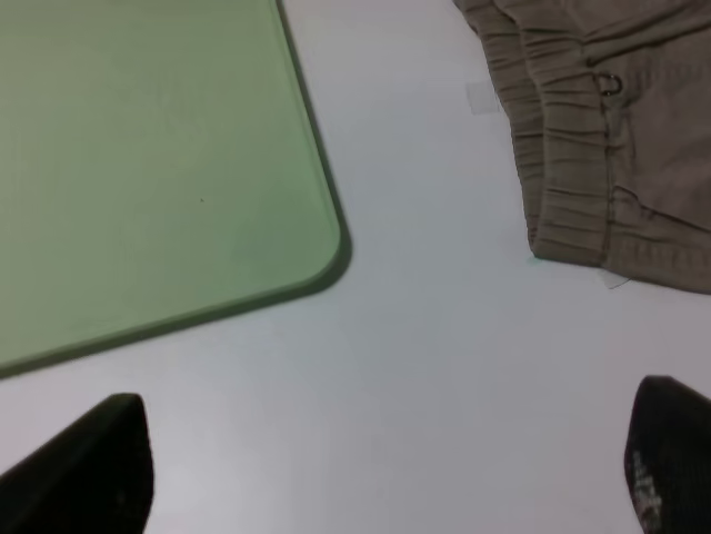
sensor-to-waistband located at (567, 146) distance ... 42.0 cm
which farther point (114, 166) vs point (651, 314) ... point (114, 166)
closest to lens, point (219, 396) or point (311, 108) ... point (219, 396)
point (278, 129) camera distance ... 46.6 cm
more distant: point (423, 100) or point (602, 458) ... point (423, 100)
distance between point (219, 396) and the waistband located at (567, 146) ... 25.8 cm
